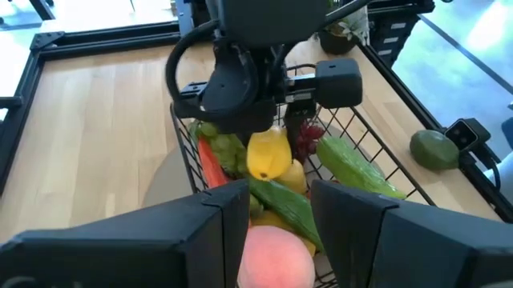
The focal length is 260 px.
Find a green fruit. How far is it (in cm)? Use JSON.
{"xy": [435, 151], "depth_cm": 41.7}
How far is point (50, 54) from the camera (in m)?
0.58
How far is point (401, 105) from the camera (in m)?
0.55
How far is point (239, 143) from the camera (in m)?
0.37
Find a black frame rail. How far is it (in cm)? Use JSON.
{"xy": [56, 45], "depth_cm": 60.3}
